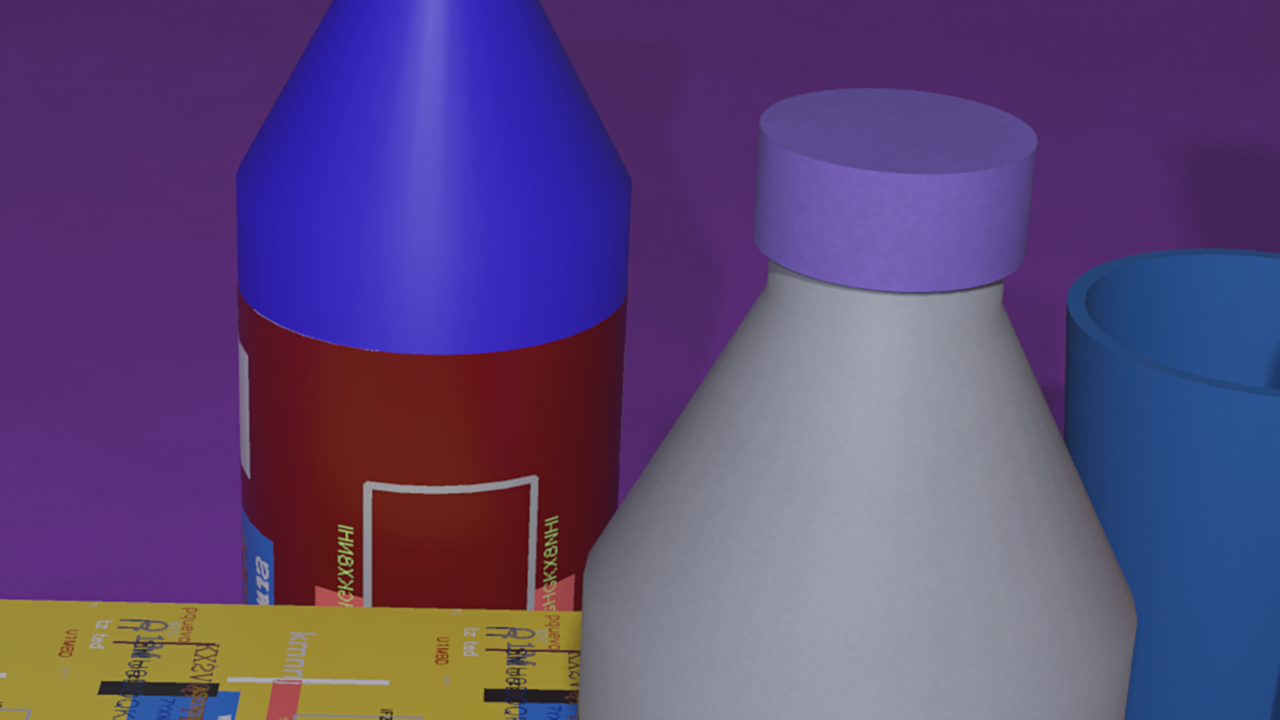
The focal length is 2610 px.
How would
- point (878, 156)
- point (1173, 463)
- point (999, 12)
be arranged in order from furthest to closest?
point (999, 12) → point (1173, 463) → point (878, 156)

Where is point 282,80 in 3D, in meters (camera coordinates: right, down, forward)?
(-0.124, -0.097, 0.907)

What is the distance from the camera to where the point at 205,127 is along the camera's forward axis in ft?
2.81

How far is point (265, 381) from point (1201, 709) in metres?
0.16

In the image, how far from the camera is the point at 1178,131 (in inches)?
35.37

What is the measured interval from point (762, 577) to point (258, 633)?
0.14 metres

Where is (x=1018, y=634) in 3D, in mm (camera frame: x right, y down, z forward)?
(40, 29, 279)

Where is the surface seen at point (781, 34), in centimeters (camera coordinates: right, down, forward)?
(5.4, -12.3, 98.9)

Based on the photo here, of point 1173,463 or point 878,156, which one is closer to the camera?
point 878,156

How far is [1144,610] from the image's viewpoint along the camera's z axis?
429 mm

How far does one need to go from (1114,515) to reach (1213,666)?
0.097 ft

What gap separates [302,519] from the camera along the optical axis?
427 millimetres

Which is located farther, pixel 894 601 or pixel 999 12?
pixel 999 12

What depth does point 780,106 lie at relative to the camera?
0.29m

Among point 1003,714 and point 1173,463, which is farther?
point 1173,463

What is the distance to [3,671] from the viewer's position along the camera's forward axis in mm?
389

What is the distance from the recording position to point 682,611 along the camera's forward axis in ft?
0.93

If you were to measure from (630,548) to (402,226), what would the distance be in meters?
0.12

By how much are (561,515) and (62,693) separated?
0.09m

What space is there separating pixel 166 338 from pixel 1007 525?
44.3cm

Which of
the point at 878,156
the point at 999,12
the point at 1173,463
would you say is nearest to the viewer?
the point at 878,156

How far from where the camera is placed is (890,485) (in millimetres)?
277

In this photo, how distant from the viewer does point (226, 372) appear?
0.67m
